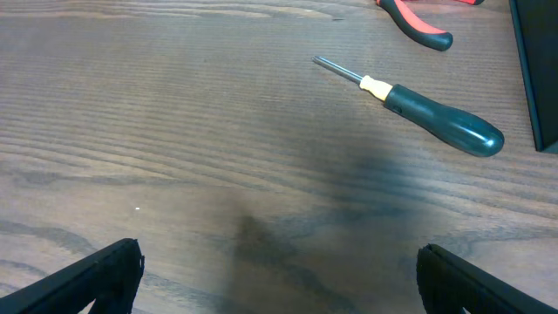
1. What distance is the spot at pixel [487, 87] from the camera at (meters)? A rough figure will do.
It's 0.21 m away.
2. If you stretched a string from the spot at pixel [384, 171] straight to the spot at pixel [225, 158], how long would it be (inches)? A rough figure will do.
I'd say 4 in.
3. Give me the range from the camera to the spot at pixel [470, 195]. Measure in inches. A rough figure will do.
Close to 7 in.
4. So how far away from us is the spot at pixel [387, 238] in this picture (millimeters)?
I'd say 169 mm.
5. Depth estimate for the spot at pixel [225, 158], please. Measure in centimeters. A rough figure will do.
Estimated at 21 cm.
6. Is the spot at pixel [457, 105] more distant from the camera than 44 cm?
no
